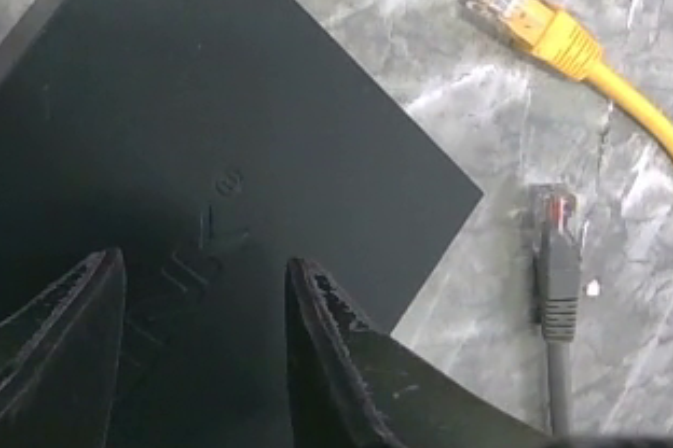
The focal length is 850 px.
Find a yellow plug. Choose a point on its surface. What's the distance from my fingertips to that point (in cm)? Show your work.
Where the fingertips would meet: pixel (198, 274), depth ≈ 14.9 cm
Yellow plug: pixel (540, 26), depth ≈ 21.5 cm
Ahead = object depth − fingertip depth = 21.5 − 14.9 = 6.6 cm
Right of the fingertips ≈ 8.5 cm
Down from the fingertips ≈ -5.5 cm
Straight-line distance = √(ahead² + right² + down²) = √(6.6² + 8.5² + (-5.5)²) = 12.1 cm
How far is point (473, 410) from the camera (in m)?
0.082
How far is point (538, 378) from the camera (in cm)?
24.3
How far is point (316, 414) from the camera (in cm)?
9.7
